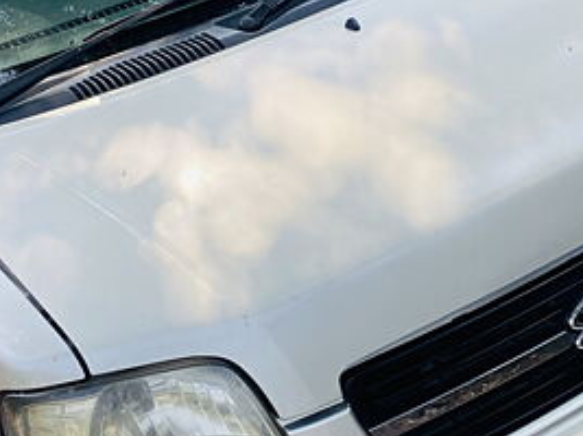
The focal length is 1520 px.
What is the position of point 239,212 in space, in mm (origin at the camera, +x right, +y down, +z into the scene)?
(-83, -9, 2387)

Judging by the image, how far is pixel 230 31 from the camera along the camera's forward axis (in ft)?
9.21

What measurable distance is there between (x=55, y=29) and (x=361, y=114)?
28.2 inches

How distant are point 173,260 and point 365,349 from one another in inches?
12.9

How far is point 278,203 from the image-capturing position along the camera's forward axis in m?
2.39

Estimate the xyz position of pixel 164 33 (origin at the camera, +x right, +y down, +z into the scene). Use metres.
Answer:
(-0.24, -0.35, 2.85)

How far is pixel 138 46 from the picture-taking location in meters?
2.82

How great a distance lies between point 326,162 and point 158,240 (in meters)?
0.31

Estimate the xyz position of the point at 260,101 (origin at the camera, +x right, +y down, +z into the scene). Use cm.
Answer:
(-5, -20, 259)

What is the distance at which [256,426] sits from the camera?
2.25 metres

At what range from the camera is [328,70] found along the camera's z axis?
8.67ft

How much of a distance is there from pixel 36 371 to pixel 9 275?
185mm

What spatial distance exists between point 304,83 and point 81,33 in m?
0.52

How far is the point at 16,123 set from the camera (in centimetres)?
264

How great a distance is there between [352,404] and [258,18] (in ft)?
2.81

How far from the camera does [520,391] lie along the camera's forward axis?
93.8 inches

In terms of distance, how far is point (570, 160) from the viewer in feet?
7.99

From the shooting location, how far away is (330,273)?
2.28m
